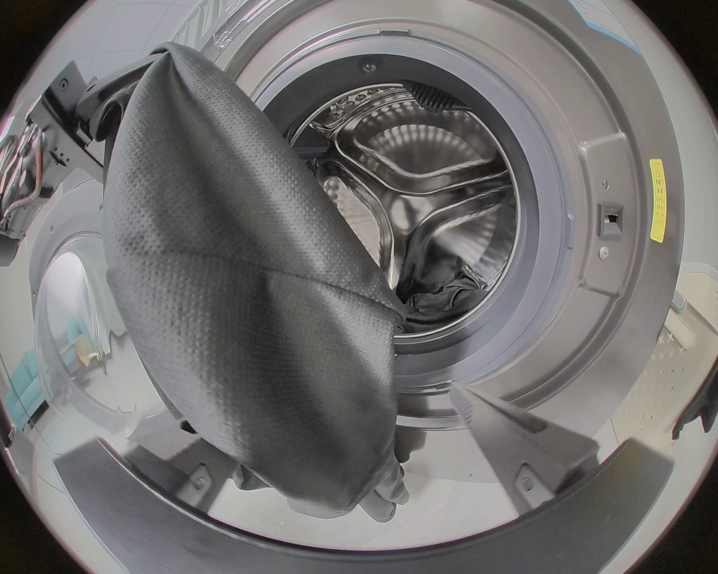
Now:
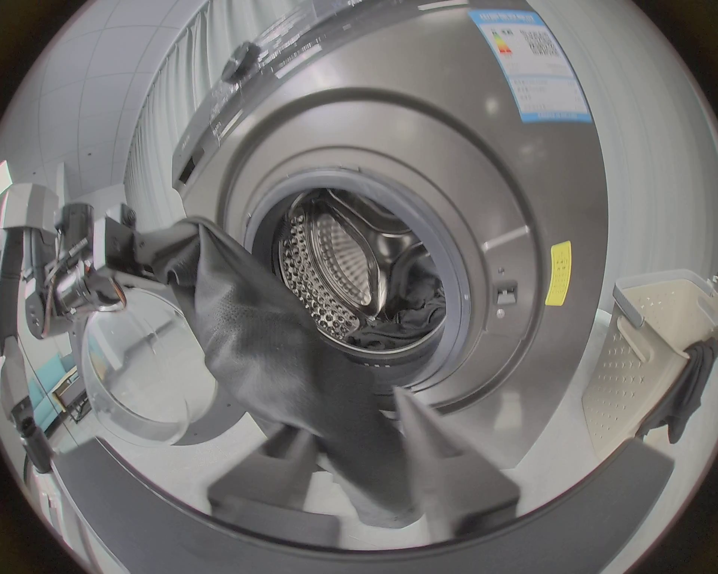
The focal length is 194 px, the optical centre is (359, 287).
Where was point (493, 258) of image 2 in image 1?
[594, 166]
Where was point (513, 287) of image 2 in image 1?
[617, 212]
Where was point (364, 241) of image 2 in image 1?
[379, 205]
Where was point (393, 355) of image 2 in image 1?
[417, 339]
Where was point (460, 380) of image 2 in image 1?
[529, 369]
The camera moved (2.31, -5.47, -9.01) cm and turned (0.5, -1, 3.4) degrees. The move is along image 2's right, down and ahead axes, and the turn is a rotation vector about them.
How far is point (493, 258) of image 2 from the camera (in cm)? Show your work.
Match in image 1: (594, 166)
Lens distortion: too large to triangulate
Estimated depth ≈ 14.2 cm
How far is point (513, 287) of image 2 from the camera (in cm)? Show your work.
Match in image 1: (617, 212)
Lens distortion: too large to triangulate
Estimated depth ≈ 14.2 cm
